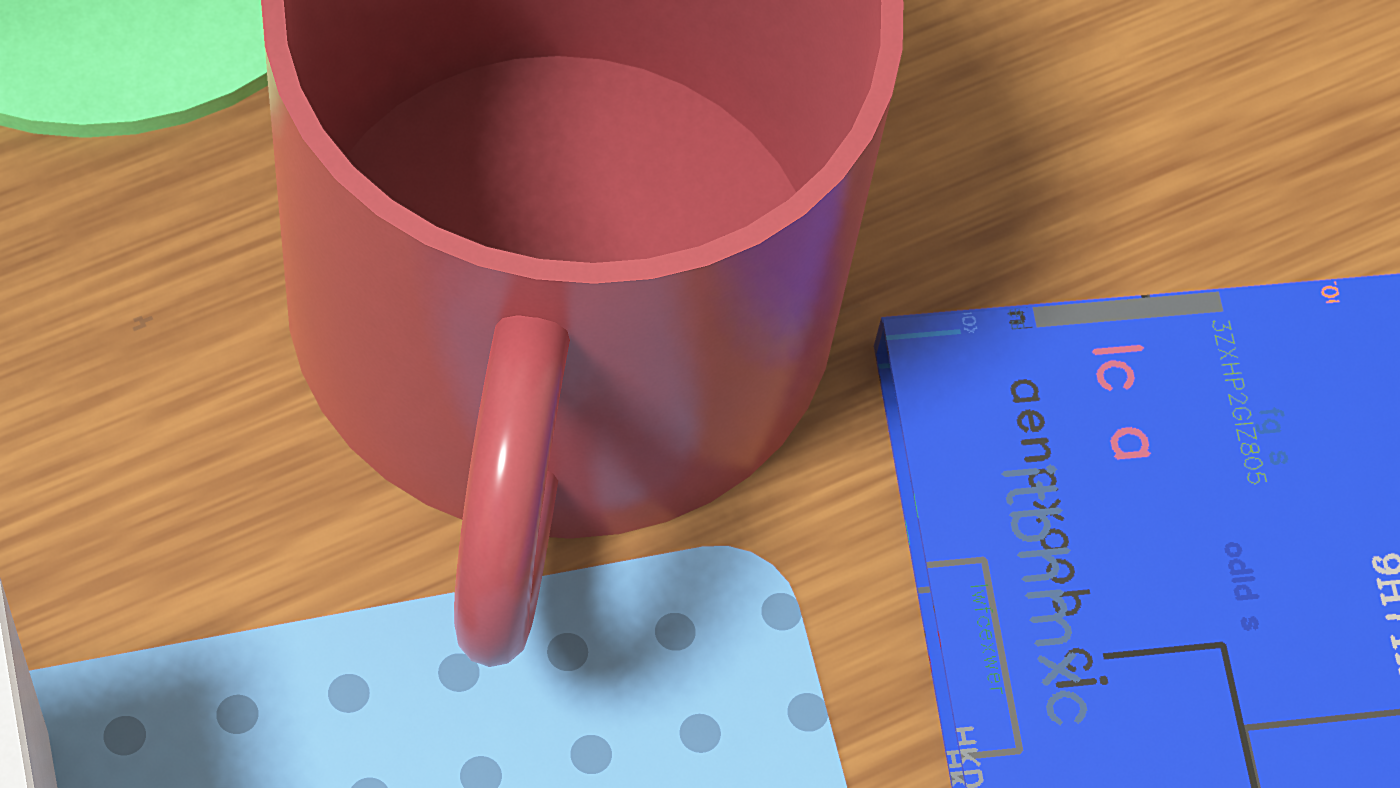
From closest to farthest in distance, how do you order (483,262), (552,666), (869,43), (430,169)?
(483,262) → (869,43) → (552,666) → (430,169)

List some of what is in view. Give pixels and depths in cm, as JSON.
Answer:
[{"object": "mug", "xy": [575, 182], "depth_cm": 50.0}]

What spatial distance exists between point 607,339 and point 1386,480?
0.13 metres

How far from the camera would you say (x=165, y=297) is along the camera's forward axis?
19.32 inches

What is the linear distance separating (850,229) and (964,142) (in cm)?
8.0

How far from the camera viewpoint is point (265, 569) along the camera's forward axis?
472 millimetres

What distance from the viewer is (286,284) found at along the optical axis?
1.556 ft

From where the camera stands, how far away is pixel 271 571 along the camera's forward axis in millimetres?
472

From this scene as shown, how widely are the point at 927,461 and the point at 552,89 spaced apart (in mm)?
88

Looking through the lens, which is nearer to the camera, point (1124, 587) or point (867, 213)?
point (1124, 587)

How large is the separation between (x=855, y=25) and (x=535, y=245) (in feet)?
0.24

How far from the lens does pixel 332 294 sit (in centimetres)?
44.1

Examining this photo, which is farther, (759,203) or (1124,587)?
(759,203)

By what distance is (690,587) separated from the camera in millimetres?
475

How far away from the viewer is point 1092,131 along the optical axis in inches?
20.35

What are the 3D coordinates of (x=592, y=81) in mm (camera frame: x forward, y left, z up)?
(509, 17, 50)

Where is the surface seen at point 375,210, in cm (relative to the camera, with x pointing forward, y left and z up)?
(40.8, 4.2, 2.4)

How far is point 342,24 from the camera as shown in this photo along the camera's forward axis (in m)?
0.47
